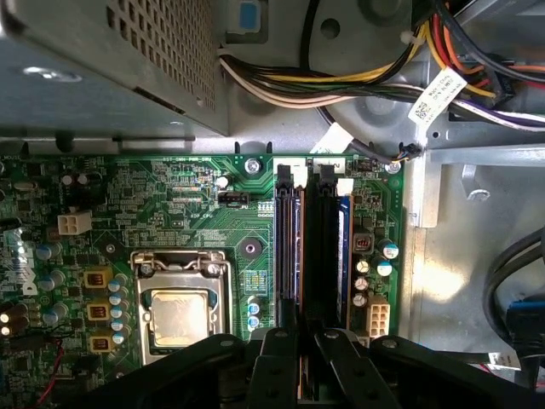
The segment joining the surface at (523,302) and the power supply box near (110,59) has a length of 243 mm.
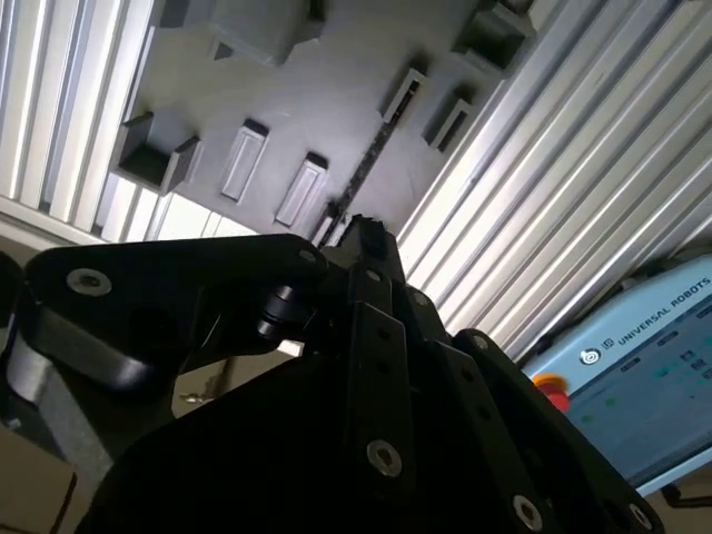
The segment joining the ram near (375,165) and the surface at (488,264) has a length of 128 mm.
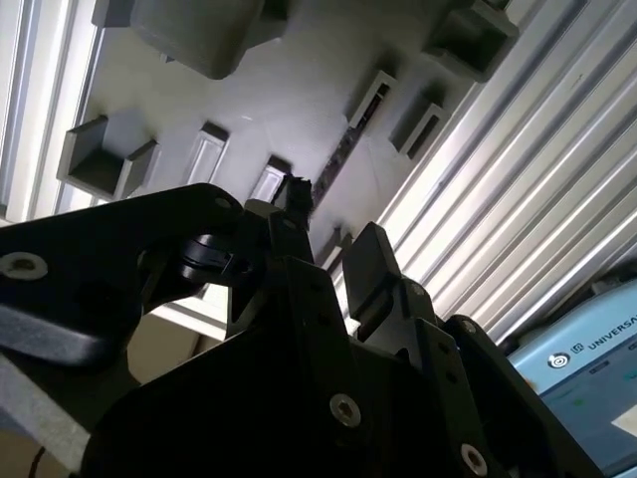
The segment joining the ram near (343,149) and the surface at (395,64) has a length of 59 mm.
